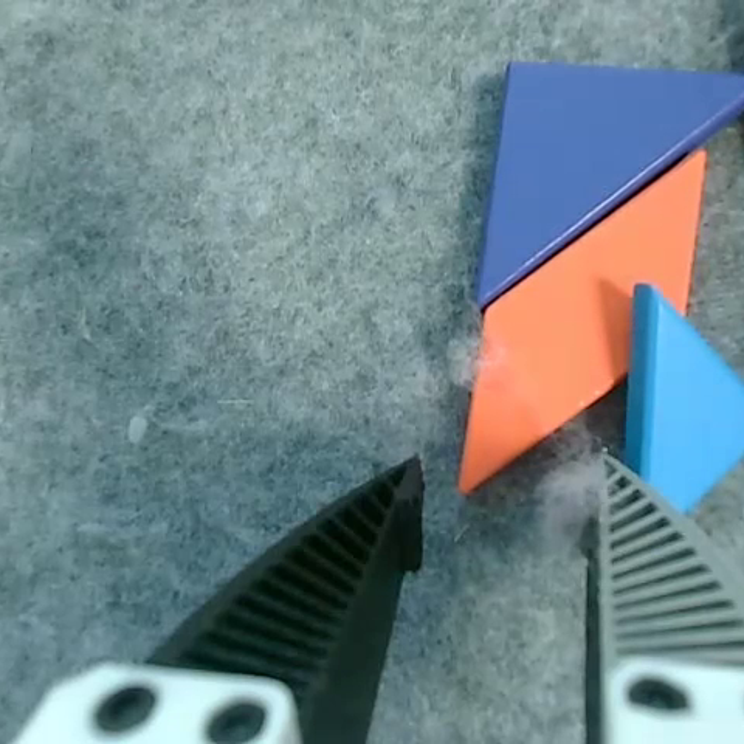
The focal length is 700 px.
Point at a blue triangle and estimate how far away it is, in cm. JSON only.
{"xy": [589, 132], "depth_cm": 12.8}
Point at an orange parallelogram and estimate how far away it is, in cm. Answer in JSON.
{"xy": [555, 334], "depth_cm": 12.5}
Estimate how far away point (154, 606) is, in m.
0.144
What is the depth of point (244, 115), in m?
0.151
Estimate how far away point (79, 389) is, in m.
0.152
